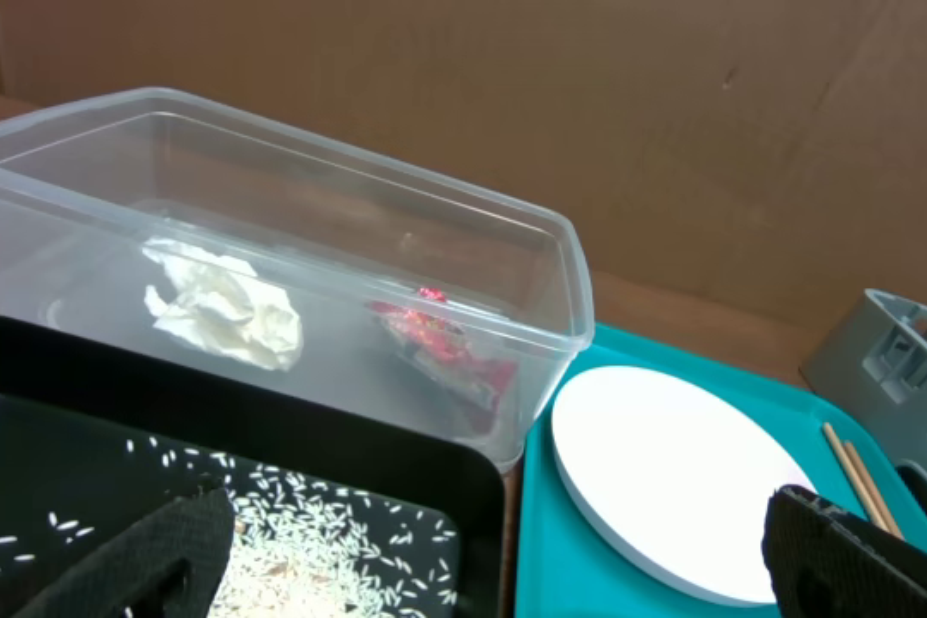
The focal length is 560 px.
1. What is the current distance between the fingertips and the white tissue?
About 8.8 in.
